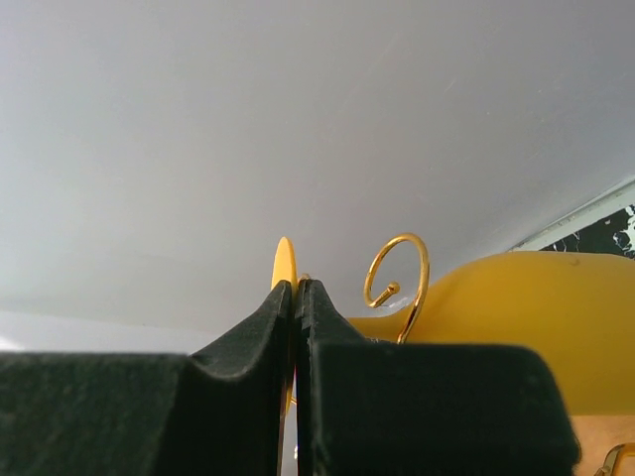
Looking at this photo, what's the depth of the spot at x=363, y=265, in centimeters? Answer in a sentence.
Seen from the camera, the spot at x=363, y=265 lies at a depth of 66.0 cm.
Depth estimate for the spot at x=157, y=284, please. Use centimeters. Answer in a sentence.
From where the picture was taken, the spot at x=157, y=284 is about 77.4 cm away.
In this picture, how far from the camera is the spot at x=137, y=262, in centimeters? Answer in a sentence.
The camera sees the spot at x=137, y=262 at a depth of 68.7 cm.
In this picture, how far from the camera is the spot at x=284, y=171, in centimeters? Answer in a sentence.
The camera's distance to the spot at x=284, y=171 comes out to 44.8 cm.
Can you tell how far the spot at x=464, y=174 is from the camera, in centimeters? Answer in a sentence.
From the viewpoint of this photo, the spot at x=464, y=174 is 43.7 cm away.
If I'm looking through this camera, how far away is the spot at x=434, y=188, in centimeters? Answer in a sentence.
The scene depth at the spot at x=434, y=188 is 46.4 cm.
